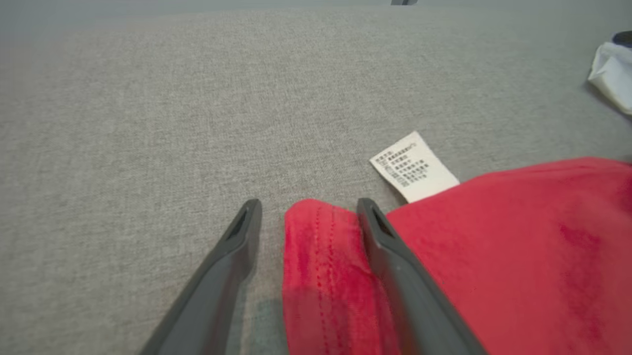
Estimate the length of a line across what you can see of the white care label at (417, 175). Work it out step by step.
Actual size ≈ 3.0 cm
Endpoints: (392, 145), (433, 194)
Apparent size = √((433 − 392)² + (194 − 145)²) = 64 px
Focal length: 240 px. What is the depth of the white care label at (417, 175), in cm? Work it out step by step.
Distance from the camera = focal length × actual size / apparent size = 240 × 3.0 / 64 = 11.2 cm
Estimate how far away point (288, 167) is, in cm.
11.2
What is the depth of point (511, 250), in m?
0.096
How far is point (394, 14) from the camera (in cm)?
22.0
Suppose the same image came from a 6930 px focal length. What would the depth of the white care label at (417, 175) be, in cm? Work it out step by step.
Distance from the camera = focal length × actual size / apparent size = 6930 × 3.0 / 64 = 324.8 cm
